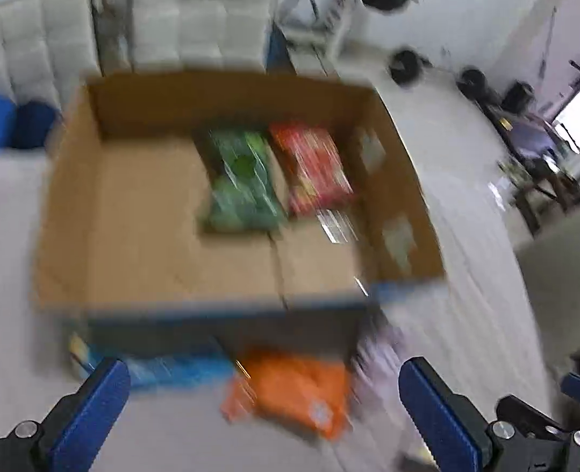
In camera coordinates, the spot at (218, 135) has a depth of 358 millimetres.
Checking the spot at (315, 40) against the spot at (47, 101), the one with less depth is the spot at (47, 101).
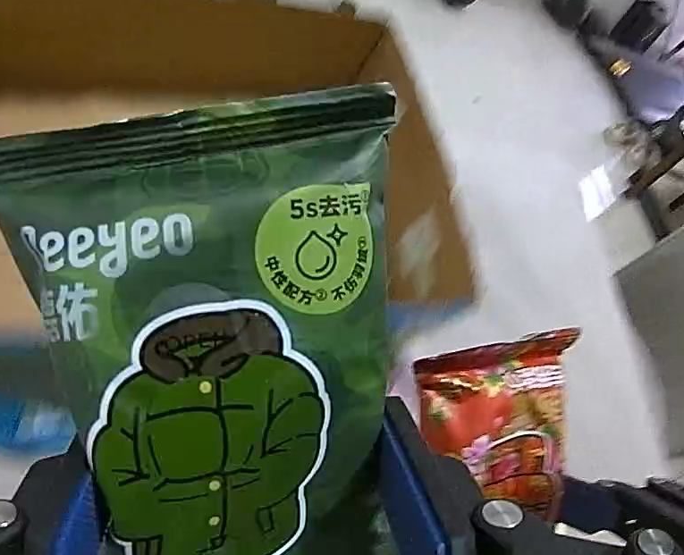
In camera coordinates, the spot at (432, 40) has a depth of 1849 millimetres.
